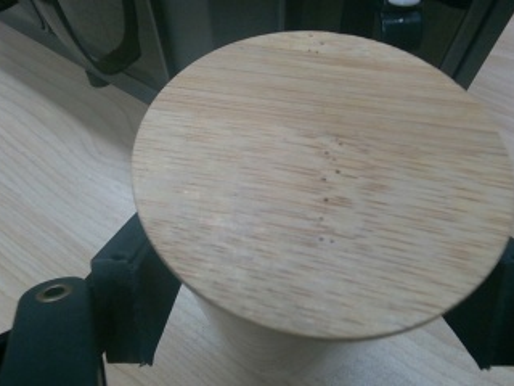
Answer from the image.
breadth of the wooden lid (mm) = 66
